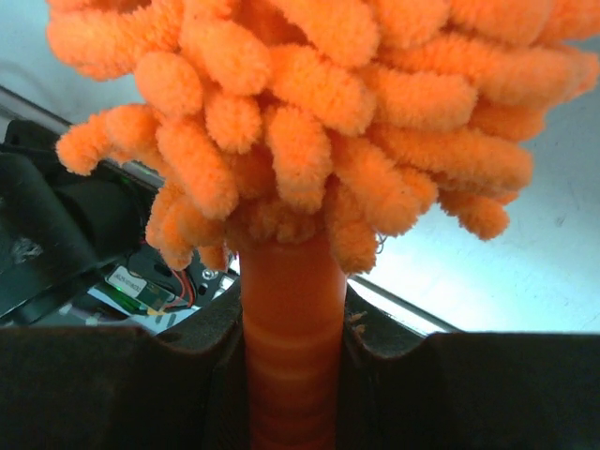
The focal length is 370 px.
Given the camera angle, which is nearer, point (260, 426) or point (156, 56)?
point (156, 56)

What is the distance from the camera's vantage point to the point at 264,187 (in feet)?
0.214

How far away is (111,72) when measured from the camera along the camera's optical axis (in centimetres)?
6.3

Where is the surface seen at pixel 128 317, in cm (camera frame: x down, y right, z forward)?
(7.7, -14.9, 32.4)

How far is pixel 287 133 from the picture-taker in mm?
58

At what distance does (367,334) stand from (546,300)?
0.245 metres

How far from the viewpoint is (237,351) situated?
7.8 centimetres

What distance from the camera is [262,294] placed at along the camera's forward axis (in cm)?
7.8

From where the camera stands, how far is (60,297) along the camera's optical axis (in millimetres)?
183

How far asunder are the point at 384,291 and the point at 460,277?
56 millimetres

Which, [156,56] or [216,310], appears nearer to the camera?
[156,56]

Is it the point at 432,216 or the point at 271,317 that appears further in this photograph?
the point at 432,216

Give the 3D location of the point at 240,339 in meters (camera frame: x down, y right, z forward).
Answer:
(0.024, -0.013, 0.082)

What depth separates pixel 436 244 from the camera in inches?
10.49

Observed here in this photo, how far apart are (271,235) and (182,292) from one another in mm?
244

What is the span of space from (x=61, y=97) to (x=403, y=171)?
0.309 metres

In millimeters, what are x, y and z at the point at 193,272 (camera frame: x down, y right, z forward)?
(34, -83, 291)

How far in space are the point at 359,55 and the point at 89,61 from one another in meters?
0.045

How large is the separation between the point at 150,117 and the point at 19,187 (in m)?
0.154

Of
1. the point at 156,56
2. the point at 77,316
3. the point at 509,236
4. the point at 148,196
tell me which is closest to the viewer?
the point at 156,56

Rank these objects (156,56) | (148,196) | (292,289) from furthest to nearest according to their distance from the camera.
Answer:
(148,196), (292,289), (156,56)

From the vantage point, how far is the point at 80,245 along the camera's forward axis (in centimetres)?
18.8

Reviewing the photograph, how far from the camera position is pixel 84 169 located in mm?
72
